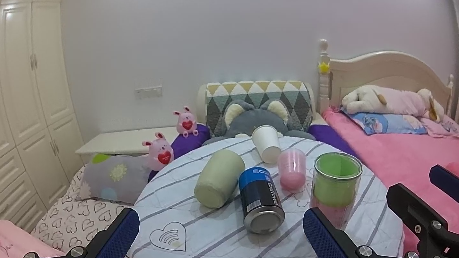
the white paper cup near (264,137), width 59 mm
How wide is the blue can, for grasping purposes? 59 mm
The blue can or the pink cup near (291,160): which one is farther away from the camera? the pink cup
Report the depth value at the white paper cup near (264,137). 490 mm
Quick check: how far is the blue can near (262,209) from the white paper cup near (264,137)? 254 mm
